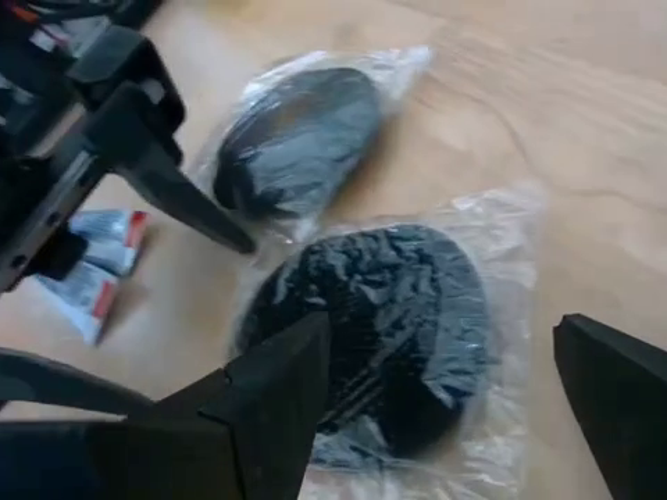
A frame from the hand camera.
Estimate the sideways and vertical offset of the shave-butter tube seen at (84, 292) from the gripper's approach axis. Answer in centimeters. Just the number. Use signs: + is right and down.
[-16.5, 4.1]
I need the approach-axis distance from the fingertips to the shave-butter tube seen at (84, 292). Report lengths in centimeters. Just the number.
10.5
